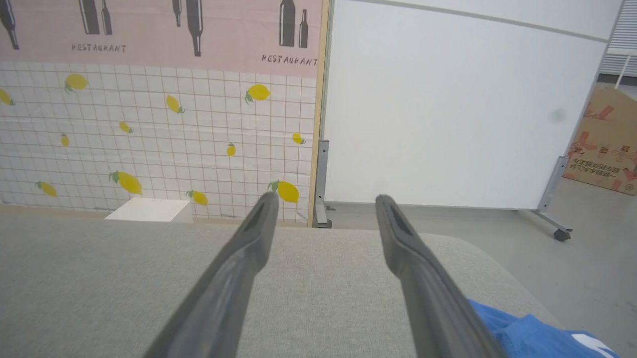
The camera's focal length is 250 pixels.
Q1. Figure out whether the surface at (307,100) or the surface at (81,256) is nearer the camera.
A1. The surface at (81,256).

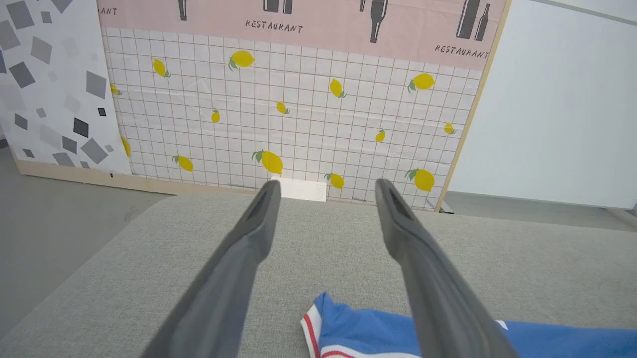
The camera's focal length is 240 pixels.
Q2. Figure out whether the surface at (465,194) or the surface at (362,265) is nearer the camera.
A2. The surface at (362,265).

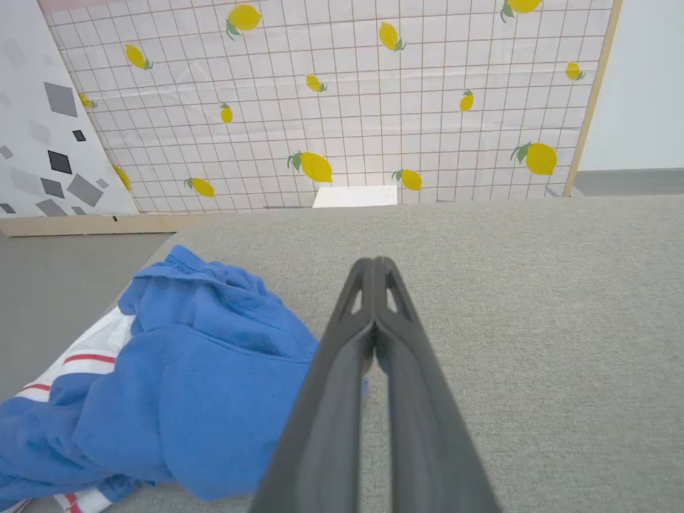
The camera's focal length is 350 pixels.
Q3. Figure out whether the surface at (559,139) or the surface at (437,290) is nearer the camera.
A3. The surface at (437,290).

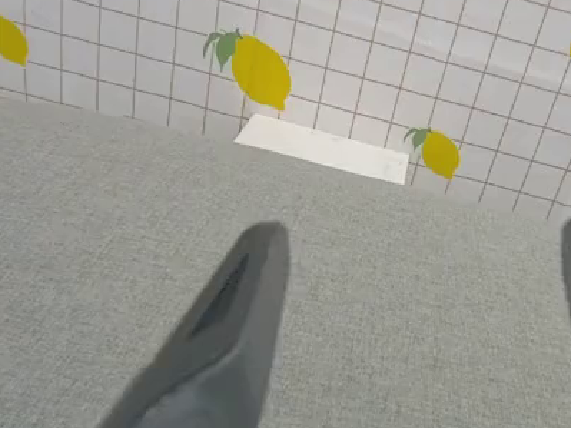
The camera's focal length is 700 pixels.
Q4. Figure out whether the surface at (475,69) or the surface at (414,297) is nearer the camera.
A4. The surface at (414,297).

